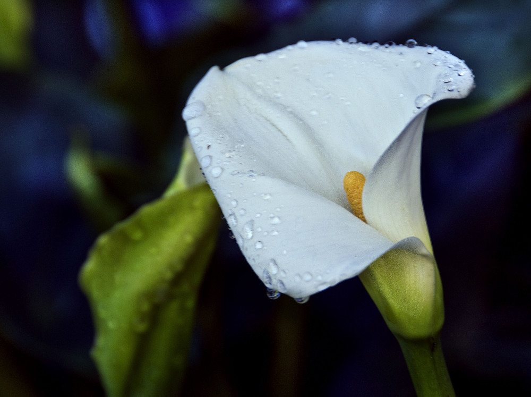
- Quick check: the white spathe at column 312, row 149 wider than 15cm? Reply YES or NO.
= NO.
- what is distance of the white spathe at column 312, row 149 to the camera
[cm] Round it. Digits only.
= 23
